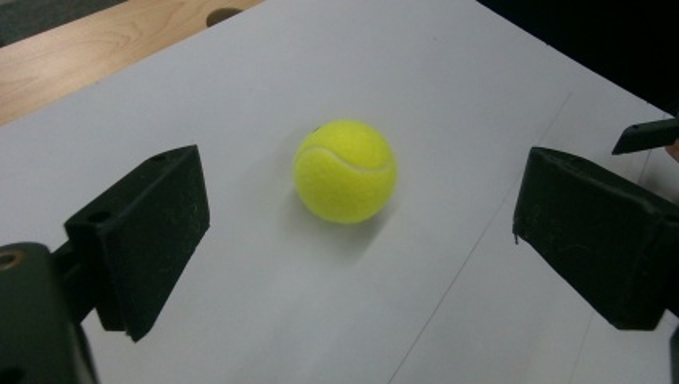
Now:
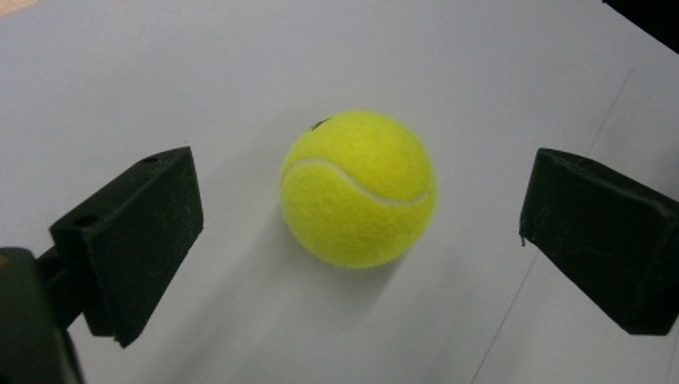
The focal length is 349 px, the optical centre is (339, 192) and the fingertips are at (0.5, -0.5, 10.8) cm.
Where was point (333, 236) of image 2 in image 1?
[327, 193]
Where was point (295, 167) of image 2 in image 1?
[302, 154]
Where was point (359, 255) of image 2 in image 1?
[345, 207]
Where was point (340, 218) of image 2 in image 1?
[331, 181]
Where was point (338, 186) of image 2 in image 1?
[329, 161]
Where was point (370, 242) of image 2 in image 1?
[351, 197]
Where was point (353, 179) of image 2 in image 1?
[338, 156]
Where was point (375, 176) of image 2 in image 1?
[352, 154]
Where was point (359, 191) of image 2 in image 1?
[342, 163]
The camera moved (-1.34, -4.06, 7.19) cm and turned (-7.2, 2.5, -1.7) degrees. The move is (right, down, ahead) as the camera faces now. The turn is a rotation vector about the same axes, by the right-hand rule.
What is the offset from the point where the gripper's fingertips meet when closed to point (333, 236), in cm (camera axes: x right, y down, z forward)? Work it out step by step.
In image 1: (327, 193)
Lens distortion: small
Without the rotation = (327, 193) rotated by (7.2, -2.5, 1.7) degrees = (312, 148)
Disparity in y = 148 - 236 = -88 px
Pixels from centre = 148 - 192 = -44 px
Depth = (focal length · move down - pixels from centre · move ahead) / disparity = (349 · (-4.06) - (-44) · 7.19) / (-88) = (-1416.94 - (-316.36)) / (-88) = -1100.58 / (-88) = 12.5 cm
Right of the camera = (x - centre x) · depth / focal length = (333 - 339) · 12.5 / 349 = -0.2 cm
Down from the camera = (y - centre y) · depth / focal length = (236 - 192) · 12.5 / 349 = 1.6 cm
Offset = (right, down, depth) - fingertips = (-0.2, 1.6, 12.5) - (0.5, -0.5, 10.8) = (-0.7, 2.1, 1.7) cm
Between the fingers? no
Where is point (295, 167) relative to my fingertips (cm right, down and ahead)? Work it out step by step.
In image 1: (302, 154)
Lens distortion: small
Without the rotation = (302, 154) rotated by (7.2, -2.5, 1.7) degrees = (287, 107)
Disparity in y = 107 - 167 = -60 px
Pixels from centre = 107 - 192 = -85 px
Depth = (focal length · move down - pixels from centre · move ahead) / disparity = (349 · (-4.06) - (-85) · 7.19) / (-60) = (-1416.94 - (-611.15)) / (-60) = -805.79 / (-60) = 13.4 cm
Right of the camera = (x - centre x) · depth / focal length = (295 - 339) · 13.4 / 349 = -1.7 cm
Down from the camera = (y - centre y) · depth / focal length = (167 - 192) · 13.4 / 349 = -1.0 cm
Offset = (right, down, depth) - fingertips = (-1.7, -1.0, 13.4) - (0.5, -0.5, 10.8) = (-2.2, -0.5, 2.6) cm
Between the fingers? no
